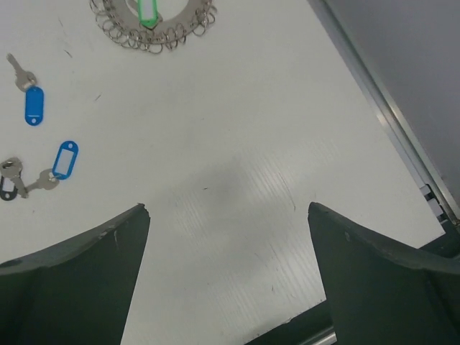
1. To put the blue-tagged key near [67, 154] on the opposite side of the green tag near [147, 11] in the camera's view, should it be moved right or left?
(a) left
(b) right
b
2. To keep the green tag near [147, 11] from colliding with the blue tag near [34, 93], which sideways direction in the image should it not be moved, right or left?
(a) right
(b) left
b
